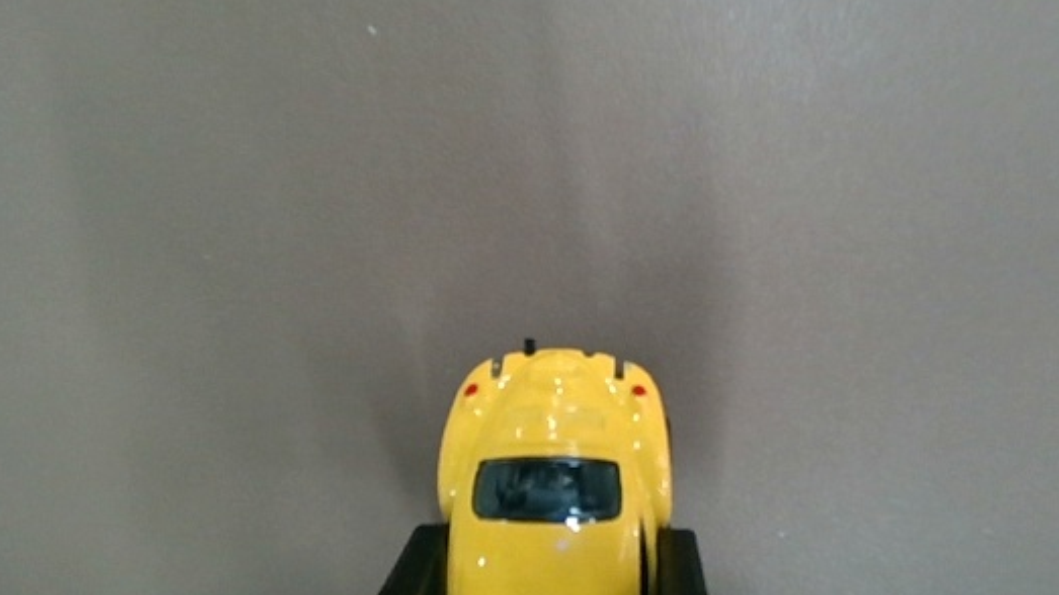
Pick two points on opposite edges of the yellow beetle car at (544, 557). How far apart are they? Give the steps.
True size ~ 3.8 cm
Endpoints: (448, 557), (655, 557)
Apparent size = 655 - 448 = 207 px
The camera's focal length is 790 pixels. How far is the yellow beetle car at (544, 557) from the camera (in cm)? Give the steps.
Depth = focal length * true size / apparent size = 790 * 3.8 / 207 = 14.5 cm
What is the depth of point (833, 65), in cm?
15.9
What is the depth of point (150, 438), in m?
0.17
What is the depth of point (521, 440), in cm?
14.4
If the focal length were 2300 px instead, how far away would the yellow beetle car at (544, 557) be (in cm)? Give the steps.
Depth = focal length * true size / apparent size = 2300 * 3.8 / 207 = 42.2 cm
